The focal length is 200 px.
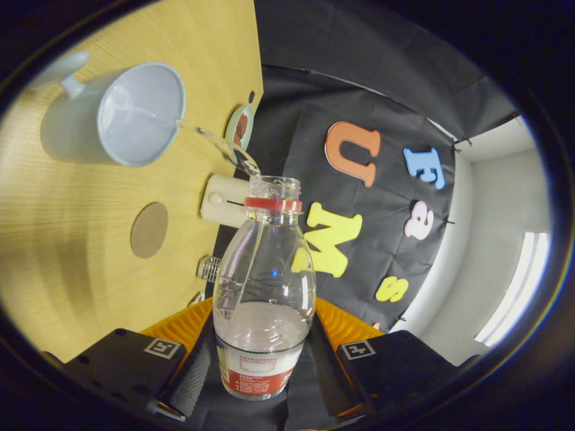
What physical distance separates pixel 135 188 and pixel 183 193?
0.483ft

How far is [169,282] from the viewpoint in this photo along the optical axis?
0.348 m

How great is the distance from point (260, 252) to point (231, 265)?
0.058 ft

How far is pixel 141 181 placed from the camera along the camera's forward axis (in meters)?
0.189

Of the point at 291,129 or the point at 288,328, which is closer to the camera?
the point at 288,328

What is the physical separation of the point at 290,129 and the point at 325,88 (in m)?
0.344

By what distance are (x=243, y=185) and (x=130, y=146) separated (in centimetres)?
36.3

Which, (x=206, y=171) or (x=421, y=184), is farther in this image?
(x=421, y=184)

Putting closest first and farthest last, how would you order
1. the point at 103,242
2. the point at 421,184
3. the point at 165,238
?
1. the point at 103,242
2. the point at 165,238
3. the point at 421,184

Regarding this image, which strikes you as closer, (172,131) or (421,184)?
(172,131)

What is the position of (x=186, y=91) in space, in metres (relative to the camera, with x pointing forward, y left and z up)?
(0.199, 0.136, 0.210)

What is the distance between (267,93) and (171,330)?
0.959 m

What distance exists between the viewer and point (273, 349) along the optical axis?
8.1 cm

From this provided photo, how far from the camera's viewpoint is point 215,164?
457 mm

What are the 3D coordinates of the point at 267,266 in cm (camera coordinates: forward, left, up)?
(9.1, 0.9, -2.8)

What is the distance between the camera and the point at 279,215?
0.099 meters

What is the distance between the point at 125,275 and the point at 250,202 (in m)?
0.237

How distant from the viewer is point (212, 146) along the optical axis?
1.285ft

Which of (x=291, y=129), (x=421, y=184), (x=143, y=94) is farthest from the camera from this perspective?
(x=421, y=184)

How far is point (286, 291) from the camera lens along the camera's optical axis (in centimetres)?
9.0

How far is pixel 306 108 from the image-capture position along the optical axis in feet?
2.474

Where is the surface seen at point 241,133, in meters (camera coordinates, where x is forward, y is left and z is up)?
(0.530, 0.131, 0.286)

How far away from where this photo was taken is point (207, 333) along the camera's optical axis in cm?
8.1
